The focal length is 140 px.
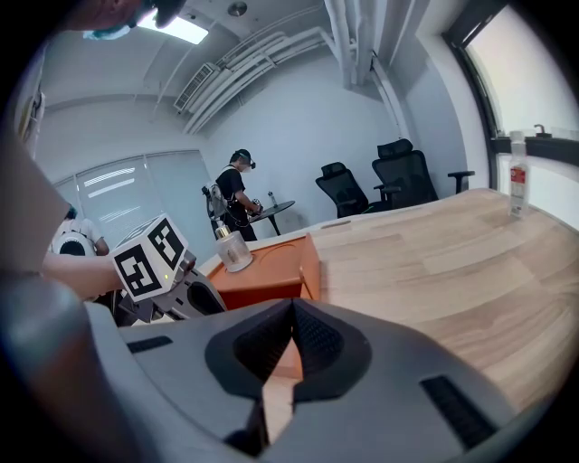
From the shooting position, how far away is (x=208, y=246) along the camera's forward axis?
214.0 cm

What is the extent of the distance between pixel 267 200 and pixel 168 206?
1624 mm

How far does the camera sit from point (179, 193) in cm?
181.0

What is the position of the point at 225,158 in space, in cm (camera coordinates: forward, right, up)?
(228.0, -126.1, 138.0)

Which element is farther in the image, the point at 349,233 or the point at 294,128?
the point at 294,128

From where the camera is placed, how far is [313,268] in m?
0.251

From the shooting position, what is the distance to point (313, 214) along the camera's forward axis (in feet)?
7.254

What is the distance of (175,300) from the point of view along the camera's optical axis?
12.3 cm

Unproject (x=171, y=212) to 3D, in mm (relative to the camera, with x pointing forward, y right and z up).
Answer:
(1683, -1846, 288)

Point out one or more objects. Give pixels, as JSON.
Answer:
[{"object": "wooden table", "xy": [470, 271]}]

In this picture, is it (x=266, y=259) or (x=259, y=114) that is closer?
(x=266, y=259)

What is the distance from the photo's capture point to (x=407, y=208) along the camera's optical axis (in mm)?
396

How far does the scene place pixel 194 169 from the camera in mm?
2038

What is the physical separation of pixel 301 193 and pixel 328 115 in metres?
1.220

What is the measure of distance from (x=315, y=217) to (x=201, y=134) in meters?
2.818

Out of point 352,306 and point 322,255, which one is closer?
point 352,306

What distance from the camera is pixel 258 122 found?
184.1 centimetres

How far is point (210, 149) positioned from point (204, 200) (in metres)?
1.131
